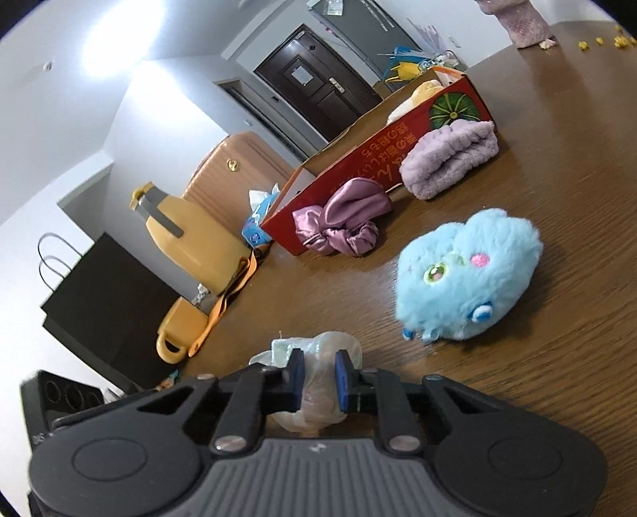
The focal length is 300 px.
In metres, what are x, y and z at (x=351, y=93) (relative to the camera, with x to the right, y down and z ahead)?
(0.492, -3.049, 3.921)

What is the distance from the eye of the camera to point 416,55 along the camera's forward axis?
173.5 cm

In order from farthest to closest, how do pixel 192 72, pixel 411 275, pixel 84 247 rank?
pixel 192 72
pixel 84 247
pixel 411 275

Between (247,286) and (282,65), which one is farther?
(282,65)

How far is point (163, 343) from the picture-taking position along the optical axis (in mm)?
516

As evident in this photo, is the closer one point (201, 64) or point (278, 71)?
point (201, 64)

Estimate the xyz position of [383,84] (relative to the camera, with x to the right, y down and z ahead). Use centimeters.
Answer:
(90.6, -291.0, 345.9)

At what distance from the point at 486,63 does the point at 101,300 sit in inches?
38.13

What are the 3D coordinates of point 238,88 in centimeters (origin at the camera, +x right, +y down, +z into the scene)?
(-115.0, -280.3, 339.0)

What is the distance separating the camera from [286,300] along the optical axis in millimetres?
355

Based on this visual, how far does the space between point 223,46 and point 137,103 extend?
1.92 m

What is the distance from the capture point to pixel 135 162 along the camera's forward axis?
282.2 cm

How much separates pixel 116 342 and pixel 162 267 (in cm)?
388.4

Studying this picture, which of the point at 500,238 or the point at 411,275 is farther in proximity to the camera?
the point at 411,275

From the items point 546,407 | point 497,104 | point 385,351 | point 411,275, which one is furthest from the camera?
point 497,104

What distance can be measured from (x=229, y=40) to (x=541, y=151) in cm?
494.7

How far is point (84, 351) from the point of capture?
0.45m

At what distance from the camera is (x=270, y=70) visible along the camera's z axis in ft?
12.46

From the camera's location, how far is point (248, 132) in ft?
2.18

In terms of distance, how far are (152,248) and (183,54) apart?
2717mm

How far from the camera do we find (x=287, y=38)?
3.37m

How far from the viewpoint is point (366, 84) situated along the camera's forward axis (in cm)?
378.3

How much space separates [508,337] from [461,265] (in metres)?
0.04
